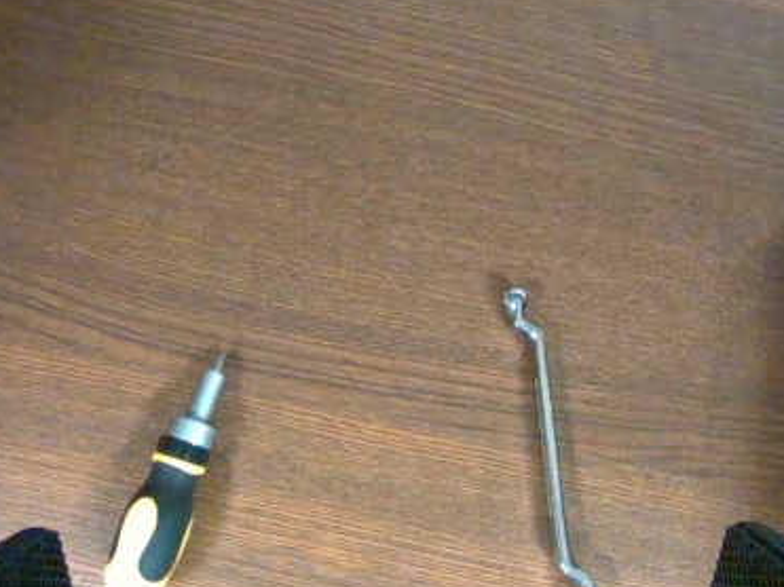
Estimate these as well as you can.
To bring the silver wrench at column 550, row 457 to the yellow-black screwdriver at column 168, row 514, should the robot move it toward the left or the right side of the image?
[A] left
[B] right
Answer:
A
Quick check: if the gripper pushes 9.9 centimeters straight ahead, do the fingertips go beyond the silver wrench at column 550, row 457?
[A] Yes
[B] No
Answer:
B
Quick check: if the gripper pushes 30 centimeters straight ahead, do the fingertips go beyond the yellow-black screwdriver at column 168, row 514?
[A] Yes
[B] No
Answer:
A
